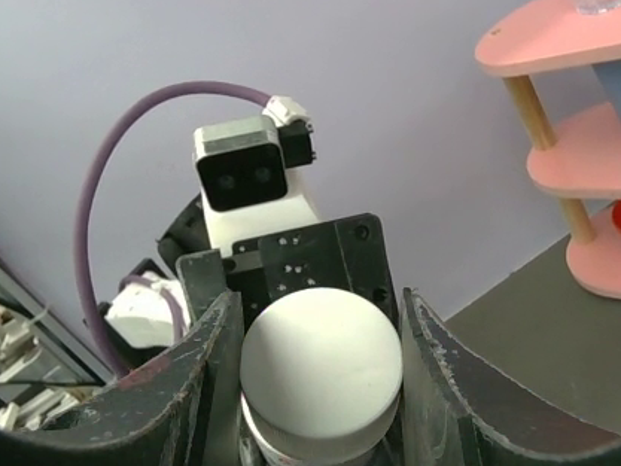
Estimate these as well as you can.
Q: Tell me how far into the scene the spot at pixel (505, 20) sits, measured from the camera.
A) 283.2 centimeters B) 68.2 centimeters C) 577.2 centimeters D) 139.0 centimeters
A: B
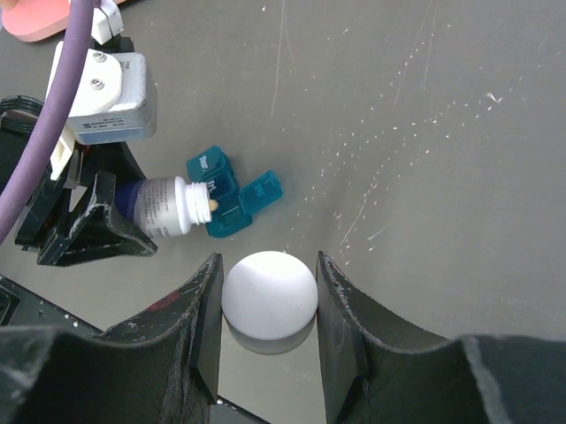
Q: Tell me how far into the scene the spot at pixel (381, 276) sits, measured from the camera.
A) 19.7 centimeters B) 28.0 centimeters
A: B
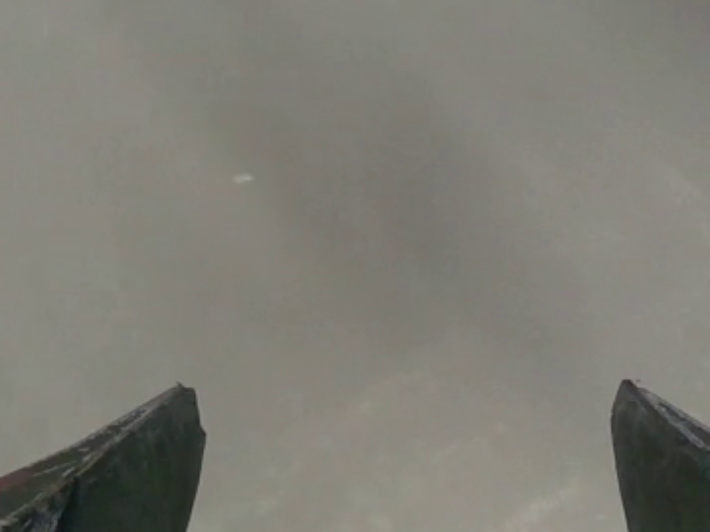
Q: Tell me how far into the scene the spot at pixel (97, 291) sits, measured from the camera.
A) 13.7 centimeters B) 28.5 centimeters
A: B
